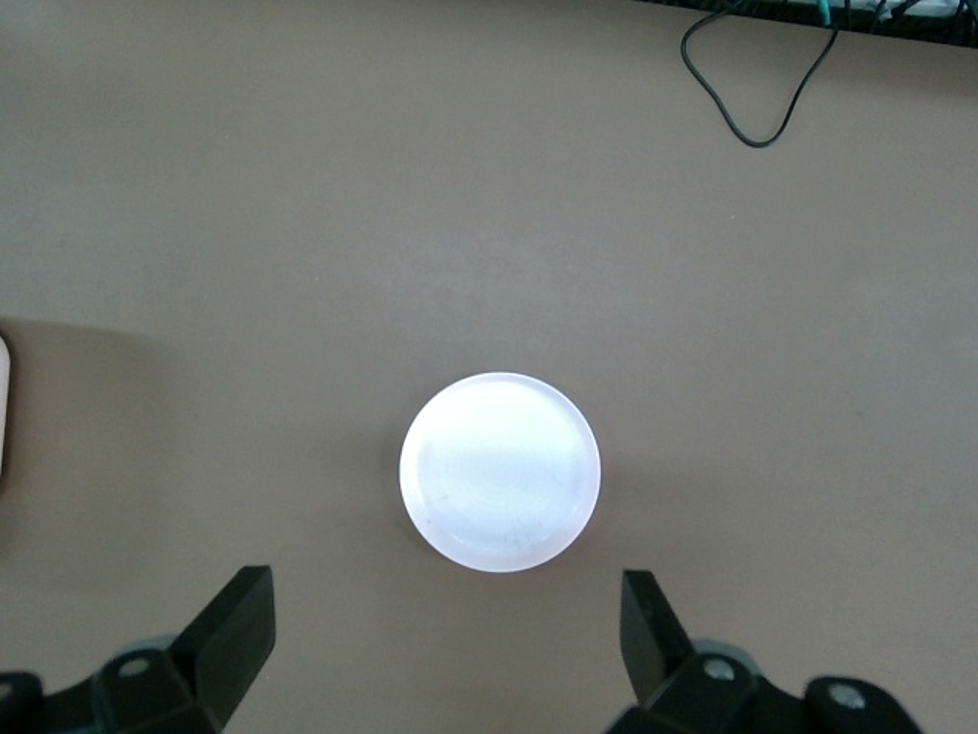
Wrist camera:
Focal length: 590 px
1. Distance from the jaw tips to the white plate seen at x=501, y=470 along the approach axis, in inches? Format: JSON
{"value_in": 15.1}
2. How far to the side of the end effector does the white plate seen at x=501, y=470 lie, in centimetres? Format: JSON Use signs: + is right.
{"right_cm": 2.3}
